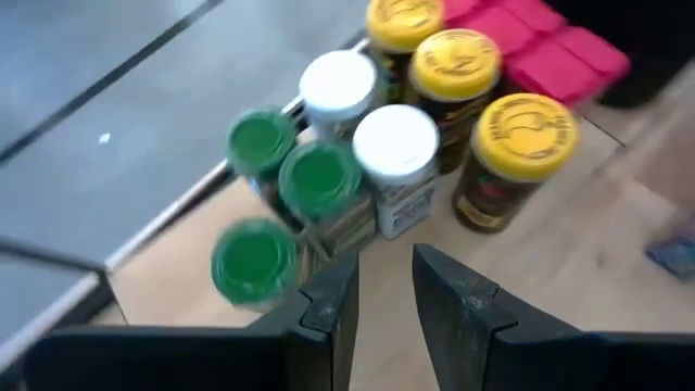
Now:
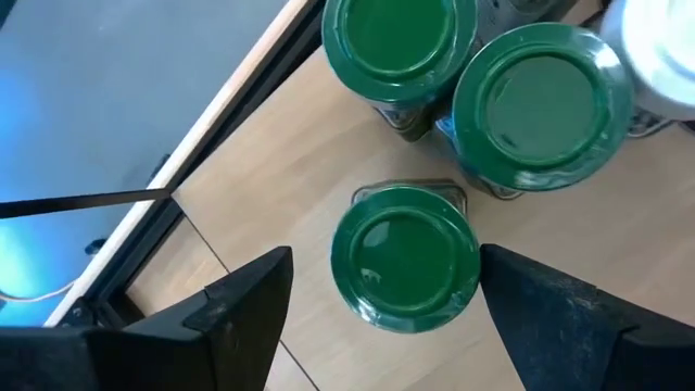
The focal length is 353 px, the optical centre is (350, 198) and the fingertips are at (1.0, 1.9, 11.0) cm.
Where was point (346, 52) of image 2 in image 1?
[235, 155]
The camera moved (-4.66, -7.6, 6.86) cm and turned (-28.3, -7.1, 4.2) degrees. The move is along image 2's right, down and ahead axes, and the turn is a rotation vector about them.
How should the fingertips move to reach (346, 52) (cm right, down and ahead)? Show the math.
Match in image 1: (235, 155)
Lens distortion: small
Without the rotation = (235, 155) rotated by (28.3, 7.1, -4.2) degrees = (254, -36)
Disparity in x = 254 - 346 = -92 px
Pixels from centre = 254 - 350 = -96 px
Depth = (focal length × move right - pixels from centre × move ahead) / disparity = (353 × (-4.66) - (-96) × 6.86) / (-92) = (-1644.98 - (-658.56)) / (-92) = -986.42 / (-92) = 10.7 cm
Right of the camera = (x - centre x) × depth / focal length = (346 - 350) × 10.7 / 353 = -0.1 cm
Down from the camera = (y - centre y) × depth / focal length = (52 - 198) × 10.7 / 353 = -4.4 cm
Offset = (right, down, depth) - fingertips = (-0.1, -4.4, 10.7) - (1.0, 1.9, 11.0) = (-1.1, -6.3, -0.3) cm
Between the fingers? no
